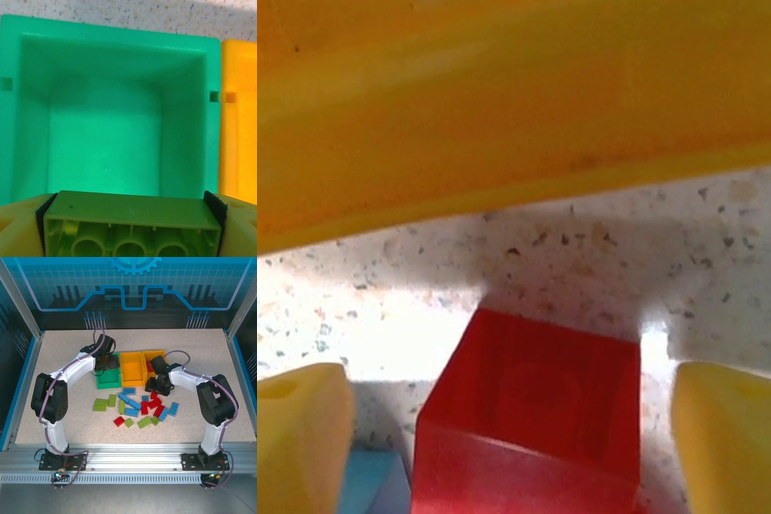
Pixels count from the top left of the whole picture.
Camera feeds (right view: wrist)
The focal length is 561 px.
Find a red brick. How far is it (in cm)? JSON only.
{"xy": [536, 406], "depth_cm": 8.5}
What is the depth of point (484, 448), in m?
0.08
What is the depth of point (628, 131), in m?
0.06
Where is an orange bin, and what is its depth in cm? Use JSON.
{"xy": [514, 106], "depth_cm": 5.4}
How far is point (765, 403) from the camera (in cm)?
7.4
